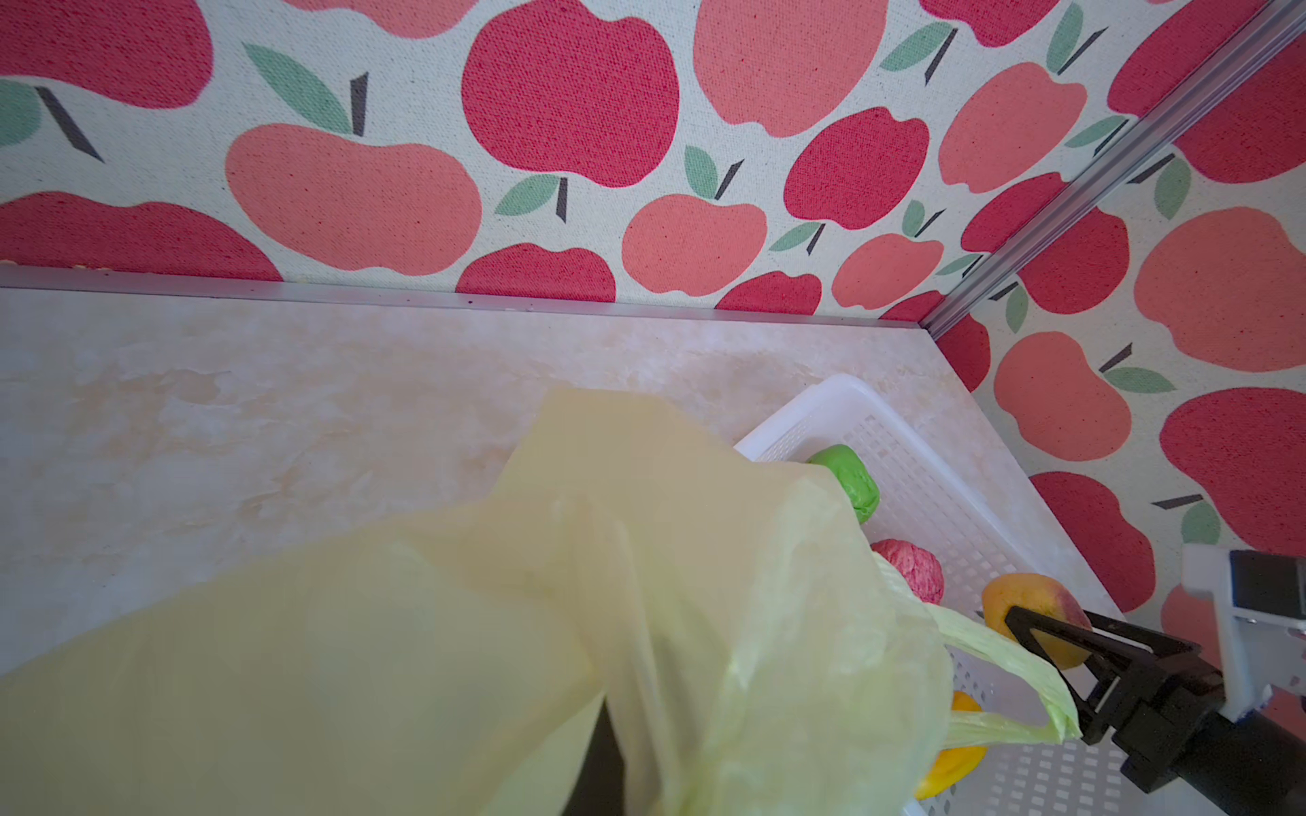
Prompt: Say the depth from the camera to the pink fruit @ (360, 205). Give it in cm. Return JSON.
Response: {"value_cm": 40.0}

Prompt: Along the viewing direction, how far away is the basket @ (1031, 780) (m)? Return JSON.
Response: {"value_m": 0.369}

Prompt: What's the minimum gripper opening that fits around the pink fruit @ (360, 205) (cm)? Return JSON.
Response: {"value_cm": 11.7}

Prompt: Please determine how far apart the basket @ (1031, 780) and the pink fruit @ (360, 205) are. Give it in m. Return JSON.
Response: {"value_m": 0.718}

